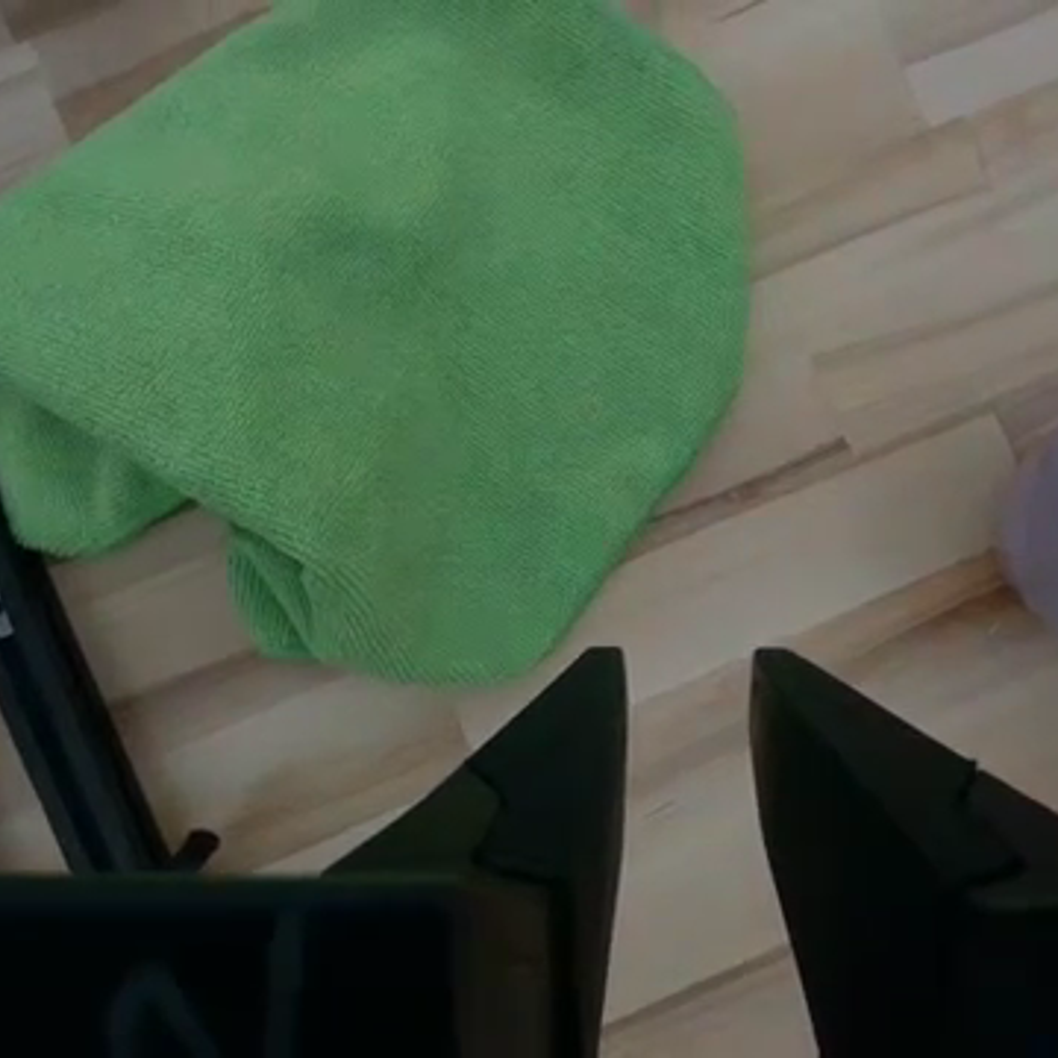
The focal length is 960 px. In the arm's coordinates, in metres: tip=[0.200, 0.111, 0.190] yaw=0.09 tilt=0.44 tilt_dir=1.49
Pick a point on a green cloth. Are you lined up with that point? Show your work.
Green cloth: pixel (345, 312)
Spot straight below the gripper: (594, 647)
Offset right in the image ≈ -0.075 m
Offset up in the image ≈ 0.099 m
Image right, in the arm's axes = (cos(yaw), sin(yaw)) = (cos(0.09), sin(0.09)) = (0.996, 0.090)
Image up, in the arm's axes = (-sin(yaw), cos(yaw)) = (-0.090, 0.996)
Move = offset right × image right + offset up × image up = -0.075 × (0.996, 0.090) + 0.099 × (-0.090, 0.996) = (-0.084, 0.092) m
Target = tip + move = (0.200, 0.111) + (-0.084, 0.092) = (0.116, 0.203) m
Length of the move = √((-0.084)² + 0.092²) = 0.125 m
Lined up (within 0.02 m)? 0.125 ≥ 0.02, so no
